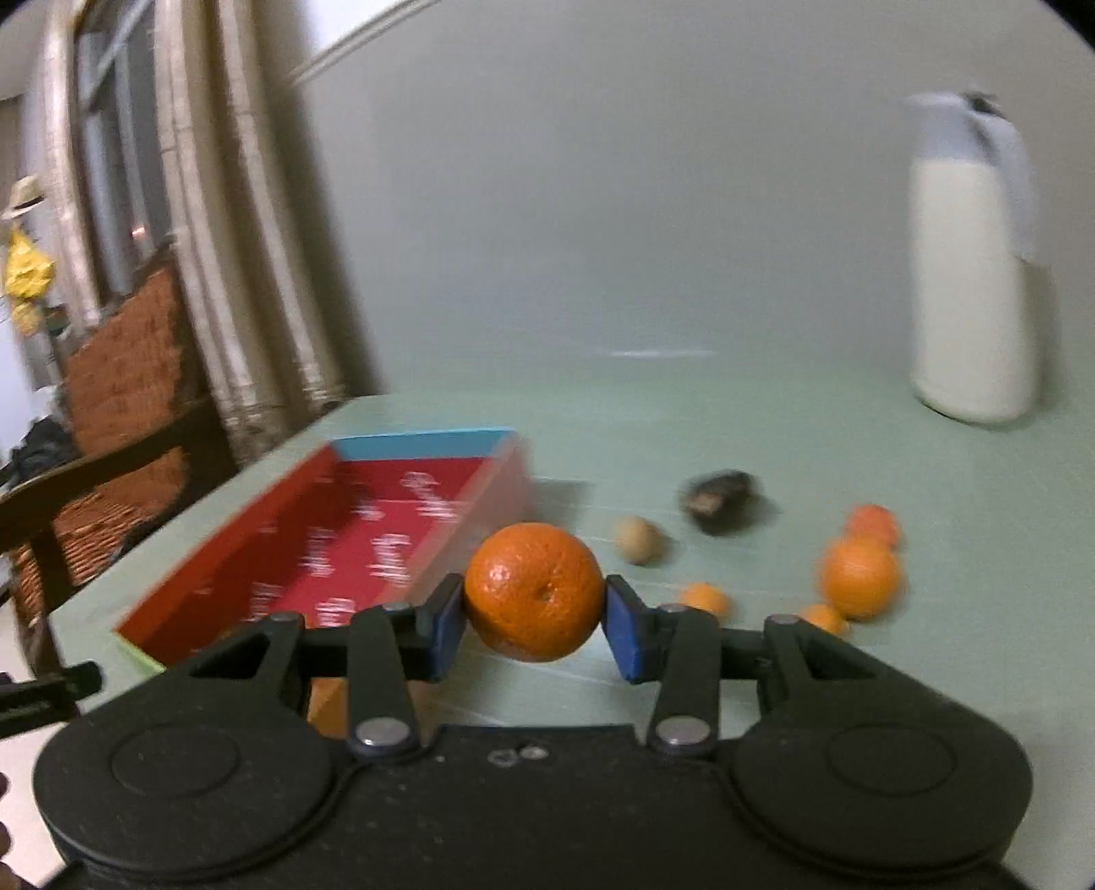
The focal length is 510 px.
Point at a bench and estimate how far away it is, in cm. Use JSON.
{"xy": [753, 425], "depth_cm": 39.4}
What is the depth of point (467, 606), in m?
0.120
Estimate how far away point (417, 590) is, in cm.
21.4
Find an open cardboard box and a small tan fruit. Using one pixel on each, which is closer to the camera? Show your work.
Open cardboard box: at (425, 446), depth ≈ 36.4 cm
Small tan fruit: at (640, 540), depth ≈ 26.5 cm
Compare the depths: 26.5 < 36.4
Closer to the camera: small tan fruit
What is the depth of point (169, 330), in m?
0.738
